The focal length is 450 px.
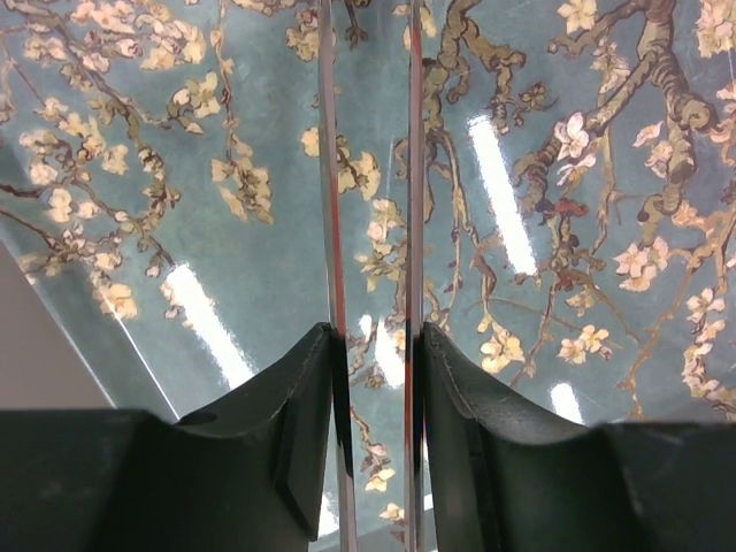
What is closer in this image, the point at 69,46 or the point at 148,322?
the point at 69,46

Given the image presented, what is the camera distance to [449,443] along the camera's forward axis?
9.2 centimetres

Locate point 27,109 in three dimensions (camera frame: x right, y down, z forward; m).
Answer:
(-0.129, -0.062, 0.165)

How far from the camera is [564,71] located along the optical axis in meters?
0.175

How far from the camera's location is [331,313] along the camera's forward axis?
0.619 feet

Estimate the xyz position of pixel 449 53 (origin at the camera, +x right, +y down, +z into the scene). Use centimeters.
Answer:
(2.9, -8.5, 17.0)

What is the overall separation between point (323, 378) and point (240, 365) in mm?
88

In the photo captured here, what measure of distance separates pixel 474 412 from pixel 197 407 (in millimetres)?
161

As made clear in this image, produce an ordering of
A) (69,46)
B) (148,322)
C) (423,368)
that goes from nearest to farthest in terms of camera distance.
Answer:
1. (423,368)
2. (69,46)
3. (148,322)

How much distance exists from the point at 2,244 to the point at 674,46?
28.0cm

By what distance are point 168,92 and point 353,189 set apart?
7.8 centimetres

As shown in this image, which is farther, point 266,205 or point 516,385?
point 516,385

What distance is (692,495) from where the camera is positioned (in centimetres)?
3.0

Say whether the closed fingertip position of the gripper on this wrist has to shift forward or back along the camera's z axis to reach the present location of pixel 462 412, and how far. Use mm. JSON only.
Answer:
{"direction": "back", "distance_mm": 70}

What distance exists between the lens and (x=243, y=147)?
0.173 meters

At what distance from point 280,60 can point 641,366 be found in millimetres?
211

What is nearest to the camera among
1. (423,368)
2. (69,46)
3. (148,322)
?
(423,368)

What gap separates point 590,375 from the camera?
21.4 centimetres

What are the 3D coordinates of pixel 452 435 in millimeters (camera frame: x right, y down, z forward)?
(15, 31, 87)

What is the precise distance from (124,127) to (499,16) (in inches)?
5.82

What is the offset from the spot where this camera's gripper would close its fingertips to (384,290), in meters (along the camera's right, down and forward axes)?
(0.004, -0.013, 0.044)

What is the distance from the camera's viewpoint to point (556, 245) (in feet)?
0.637

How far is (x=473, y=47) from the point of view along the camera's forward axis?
170 mm

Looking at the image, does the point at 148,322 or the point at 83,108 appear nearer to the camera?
the point at 83,108

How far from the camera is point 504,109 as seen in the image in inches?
6.97

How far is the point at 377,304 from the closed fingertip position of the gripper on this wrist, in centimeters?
4.6

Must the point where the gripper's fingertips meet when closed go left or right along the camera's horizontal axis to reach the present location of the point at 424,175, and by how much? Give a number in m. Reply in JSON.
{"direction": "right", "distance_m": 0.020}
